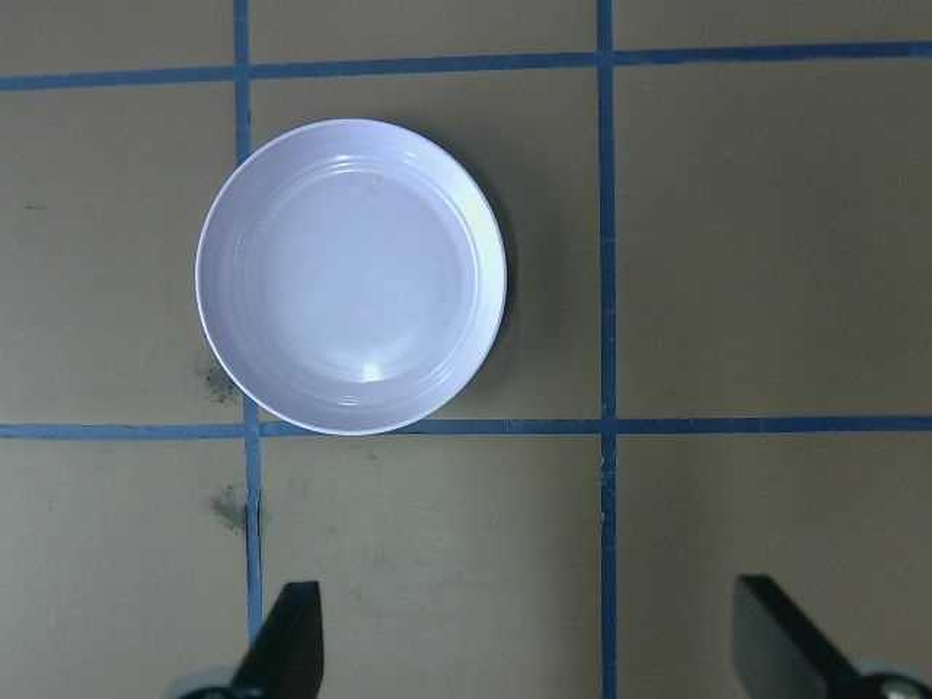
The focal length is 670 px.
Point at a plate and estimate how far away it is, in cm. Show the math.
Pixel: (351, 261)
Opposite edges: (350, 120), (350, 433)
Apparent size = 433 − 120 = 313 px
Actual size ≈ 19.6 cm
Distance = focal length × actual size ÷ apparent size = 670 × 19.6 ÷ 313 = 42.0 cm
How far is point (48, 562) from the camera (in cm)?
46.8
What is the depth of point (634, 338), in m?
0.438
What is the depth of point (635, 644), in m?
0.445
